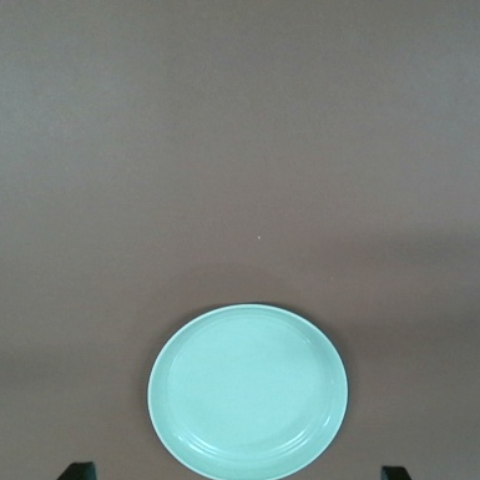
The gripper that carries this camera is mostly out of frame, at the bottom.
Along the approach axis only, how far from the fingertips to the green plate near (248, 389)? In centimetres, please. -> Roughly 33 centimetres
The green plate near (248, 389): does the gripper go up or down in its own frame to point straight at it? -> Down
